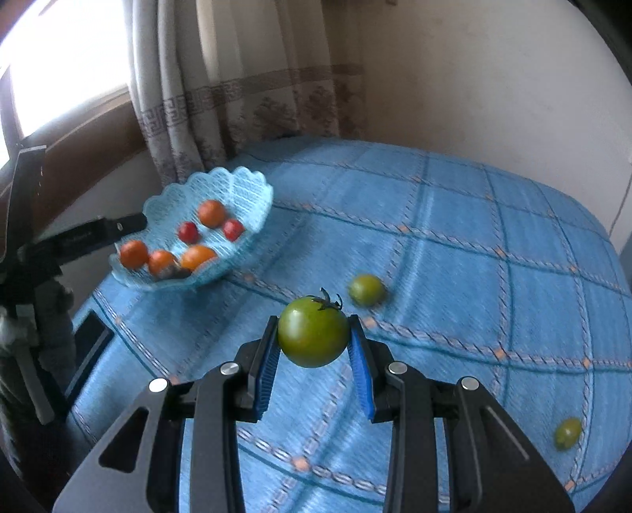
* **camera depth of the curtain at [189, 79]:** 0.296 metres.
* **camera range gap the blue checked cloth at [454, 252] over the green tomato at [313, 332]:** 0.138 metres.
* **range the blue checked cloth at [454, 252] to the curtain at [189, 79]:** 0.488 metres.
